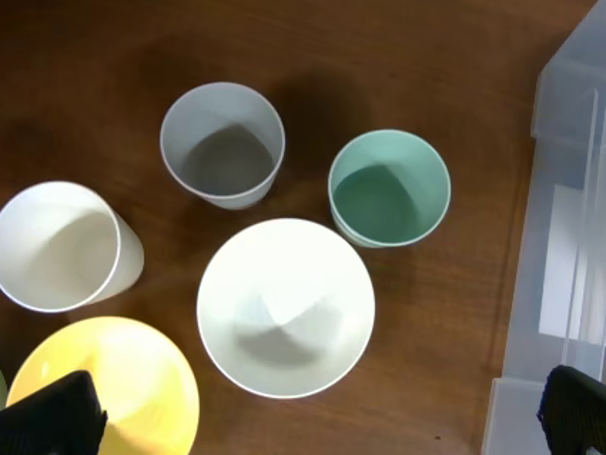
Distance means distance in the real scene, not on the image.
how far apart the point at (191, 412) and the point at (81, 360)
roughly 9.0 cm
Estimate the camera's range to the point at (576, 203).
roughly 37.8 cm
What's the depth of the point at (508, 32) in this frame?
roughly 40.9 cm
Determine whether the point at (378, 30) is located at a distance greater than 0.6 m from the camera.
no
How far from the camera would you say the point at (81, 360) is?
roughly 33.8 cm
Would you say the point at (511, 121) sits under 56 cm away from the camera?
yes
